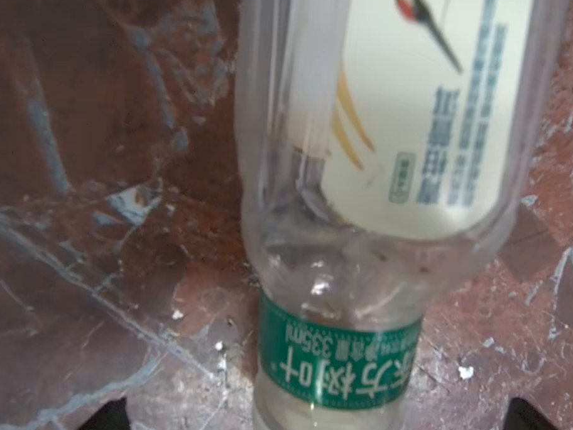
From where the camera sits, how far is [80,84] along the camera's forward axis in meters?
0.111

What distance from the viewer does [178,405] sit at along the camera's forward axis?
0.134 meters

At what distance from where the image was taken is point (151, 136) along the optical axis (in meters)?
0.117

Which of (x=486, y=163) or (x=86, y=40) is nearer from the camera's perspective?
(x=486, y=163)

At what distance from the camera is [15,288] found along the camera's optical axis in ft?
0.393

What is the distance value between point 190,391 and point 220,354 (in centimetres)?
1.4

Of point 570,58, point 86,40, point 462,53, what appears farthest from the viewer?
point 570,58

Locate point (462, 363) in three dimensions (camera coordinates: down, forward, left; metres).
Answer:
(0.049, 0.150, -0.063)

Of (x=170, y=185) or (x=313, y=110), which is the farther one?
(x=170, y=185)

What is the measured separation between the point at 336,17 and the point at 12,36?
8.7 centimetres

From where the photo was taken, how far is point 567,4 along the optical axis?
0.419 ft

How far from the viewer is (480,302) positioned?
0.146 metres

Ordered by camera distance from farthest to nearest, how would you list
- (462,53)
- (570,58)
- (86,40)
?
1. (570,58)
2. (86,40)
3. (462,53)

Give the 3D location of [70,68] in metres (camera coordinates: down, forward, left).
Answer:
(-0.035, 0.110, 0.055)

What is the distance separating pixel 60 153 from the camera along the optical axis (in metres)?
0.114

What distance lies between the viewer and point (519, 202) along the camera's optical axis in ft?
0.457

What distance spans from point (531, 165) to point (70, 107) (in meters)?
0.143

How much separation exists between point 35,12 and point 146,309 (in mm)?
78

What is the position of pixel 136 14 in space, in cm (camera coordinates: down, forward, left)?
(-4.9, 11.0, 3.9)

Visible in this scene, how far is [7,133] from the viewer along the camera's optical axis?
0.366ft

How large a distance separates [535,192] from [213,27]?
0.117m

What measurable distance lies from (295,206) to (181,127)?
0.180 ft

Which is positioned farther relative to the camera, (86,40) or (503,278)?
(503,278)
